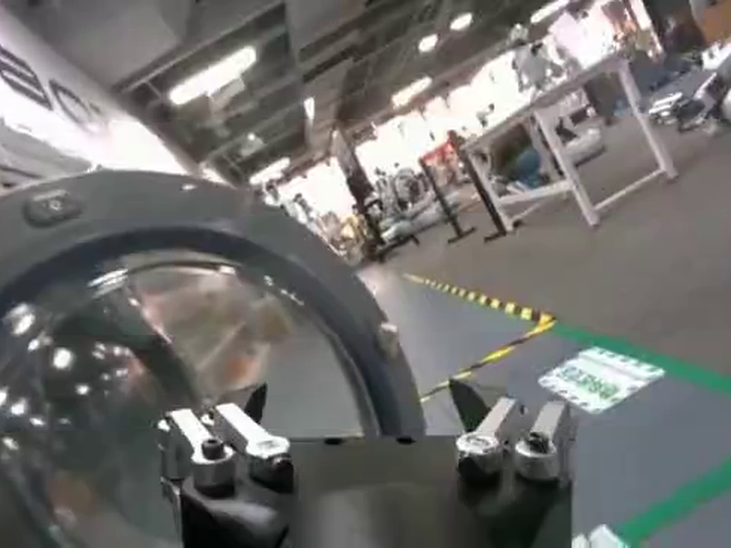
Let me know the depth of the point at (380, 106). Measure in meters.
Answer:
6.81 m
What's the z-distance of the point at (483, 91) from the camera? Measure in meters.
Answer:
6.84 m
Work out how far the point at (606, 343) is from the camera's viewpoint. Measure in meters.
Answer:
1.61 m
